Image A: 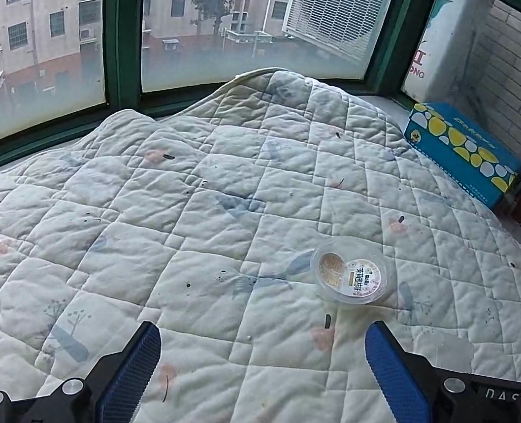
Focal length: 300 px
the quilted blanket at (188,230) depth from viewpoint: 10.9 in
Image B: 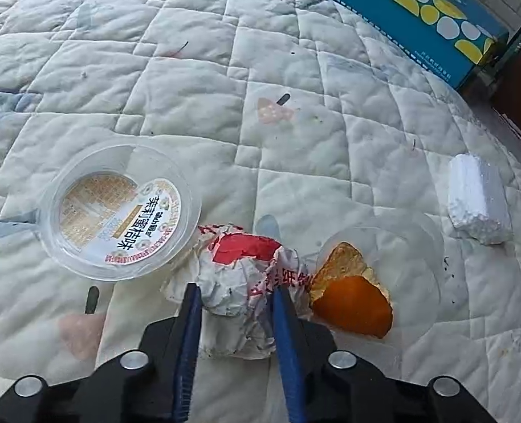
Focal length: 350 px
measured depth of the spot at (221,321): 4.9 in
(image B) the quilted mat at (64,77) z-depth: 7.8 in
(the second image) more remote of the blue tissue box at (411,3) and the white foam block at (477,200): the blue tissue box
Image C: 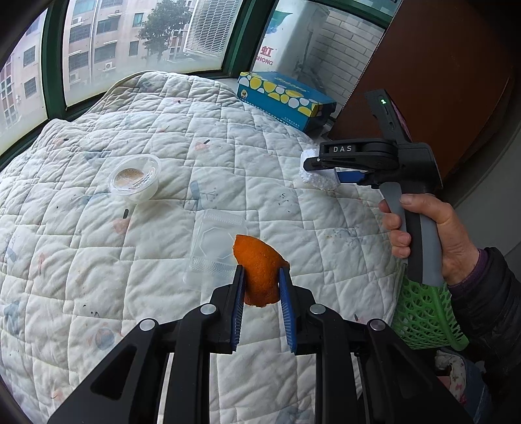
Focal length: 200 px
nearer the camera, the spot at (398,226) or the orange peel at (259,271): the orange peel at (259,271)
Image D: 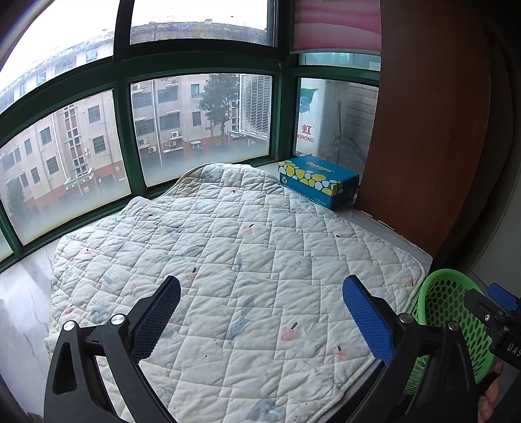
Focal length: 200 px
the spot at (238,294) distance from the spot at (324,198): 14.2 in
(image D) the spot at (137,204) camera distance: 20.6 in
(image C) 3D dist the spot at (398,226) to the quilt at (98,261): 12.1 in
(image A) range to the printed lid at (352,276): 9.7 in
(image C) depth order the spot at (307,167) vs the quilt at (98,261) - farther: the spot at (307,167)
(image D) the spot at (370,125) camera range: 38.6 in
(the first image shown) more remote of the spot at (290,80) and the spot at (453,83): the spot at (453,83)
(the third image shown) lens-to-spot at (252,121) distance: 15.4 in
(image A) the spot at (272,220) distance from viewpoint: 12.1 in
